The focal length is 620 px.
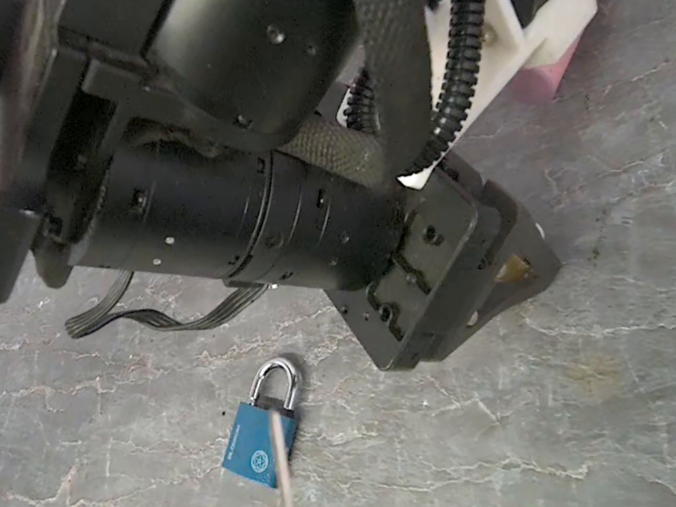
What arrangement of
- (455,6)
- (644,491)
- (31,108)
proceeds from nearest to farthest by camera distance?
(31,108) < (455,6) < (644,491)

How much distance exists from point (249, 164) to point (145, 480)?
0.898 feet

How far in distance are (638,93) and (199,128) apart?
243mm

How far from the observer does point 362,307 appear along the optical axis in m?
0.23

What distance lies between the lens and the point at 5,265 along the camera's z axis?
140 millimetres

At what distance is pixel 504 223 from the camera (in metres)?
0.22

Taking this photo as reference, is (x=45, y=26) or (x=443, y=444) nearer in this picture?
(x=45, y=26)

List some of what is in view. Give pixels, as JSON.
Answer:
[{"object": "blue padlock", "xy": [264, 441]}]

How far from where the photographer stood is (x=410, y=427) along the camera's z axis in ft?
1.00

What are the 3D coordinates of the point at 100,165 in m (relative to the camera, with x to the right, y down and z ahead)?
(-0.058, -0.020, 0.146)

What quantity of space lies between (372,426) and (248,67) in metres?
0.22

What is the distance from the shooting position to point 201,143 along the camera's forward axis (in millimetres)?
156

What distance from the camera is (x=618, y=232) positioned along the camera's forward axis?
286 millimetres

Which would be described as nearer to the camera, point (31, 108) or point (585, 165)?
point (31, 108)

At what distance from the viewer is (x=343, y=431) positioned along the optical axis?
12.68 inches

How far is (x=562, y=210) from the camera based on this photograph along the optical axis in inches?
11.93

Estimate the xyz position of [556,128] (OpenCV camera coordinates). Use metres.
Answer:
(0.110, -0.060, 0.318)

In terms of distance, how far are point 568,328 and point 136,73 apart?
22.3cm
